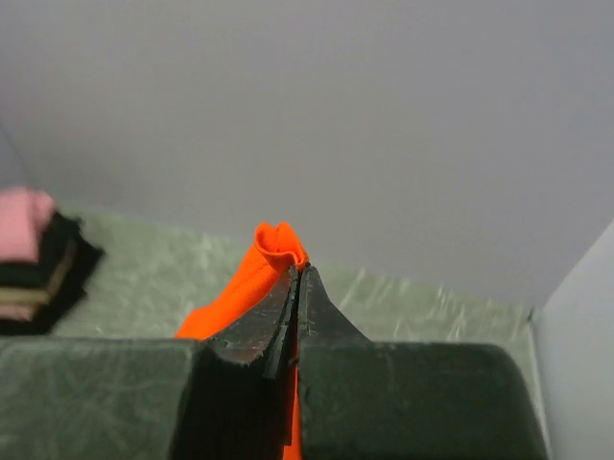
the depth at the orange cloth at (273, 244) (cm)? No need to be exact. about 16 centimetres
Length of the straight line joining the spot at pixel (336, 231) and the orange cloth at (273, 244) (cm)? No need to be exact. about 60 centimetres
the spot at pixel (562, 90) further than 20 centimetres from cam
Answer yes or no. yes
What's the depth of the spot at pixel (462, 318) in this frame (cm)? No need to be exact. about 73 centimetres
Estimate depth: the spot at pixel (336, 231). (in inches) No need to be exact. about 30 inches
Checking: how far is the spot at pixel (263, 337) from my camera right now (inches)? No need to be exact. about 3 inches
